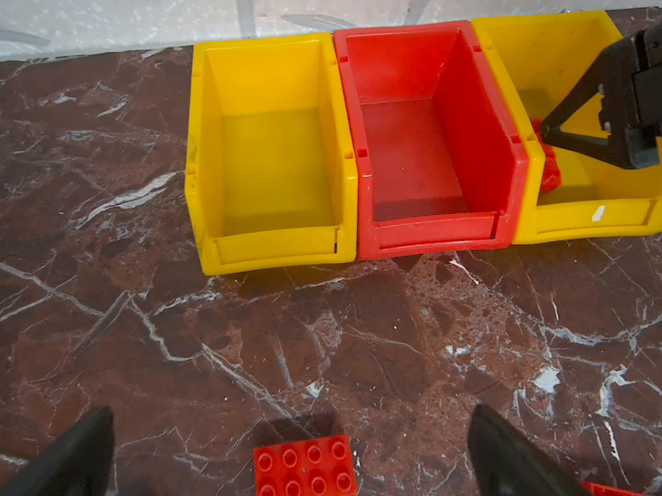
In the gripper frame, the vertical correction needed to align with the red lego at (304, 471) is 0.149 m down.
The along-axis distance from the fingertips to the red lego at (304, 471) works out to 0.079 m.
In the left-right direction, the red lego at (304, 471) is displaced from the claw by 0.011 m right.
Taken left-right from the claw, the glossy yellow bin at (539, 49) is located 0.237 m right.
